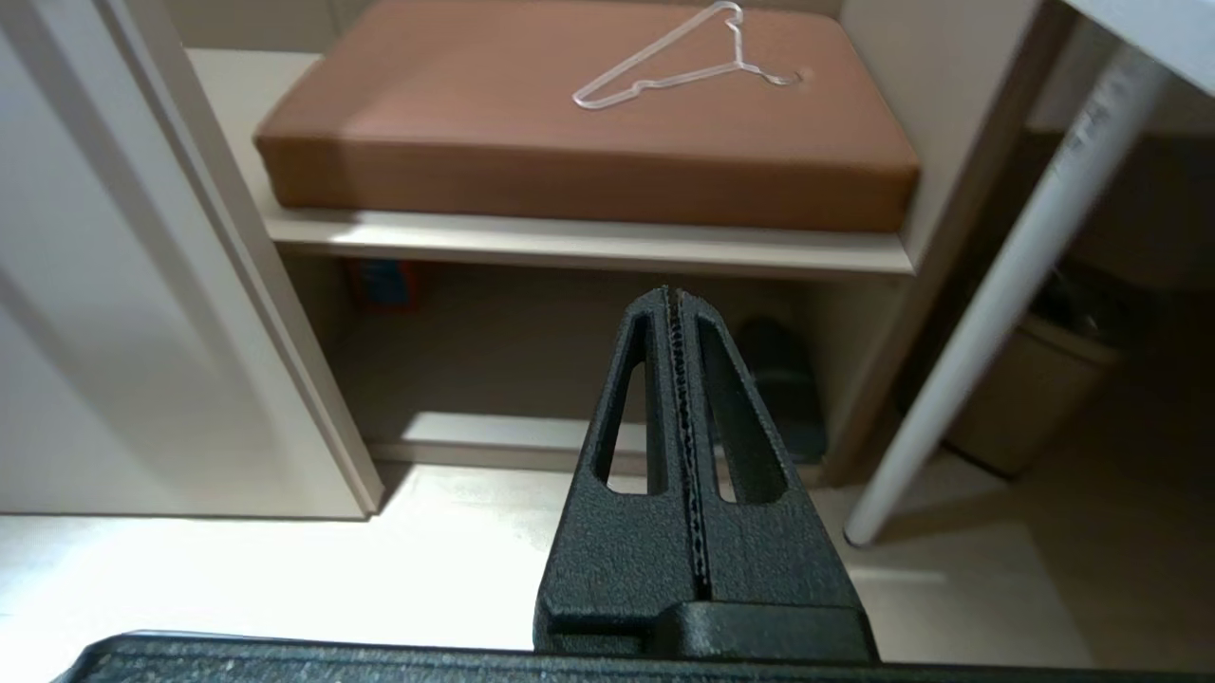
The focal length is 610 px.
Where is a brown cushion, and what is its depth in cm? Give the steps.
Pixel: (432, 121)
Endpoints: (285, 97), (897, 124)
Span in pixels = √((897 - 285)² + (124 - 97)²) = 613 px
Actual span ≈ 66.0 cm
Depth = focal length · actual span / span in pixels = 610 · 66.0 / 613 = 65.7 cm
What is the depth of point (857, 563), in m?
0.83
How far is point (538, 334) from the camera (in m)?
1.03
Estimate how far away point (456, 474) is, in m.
0.91
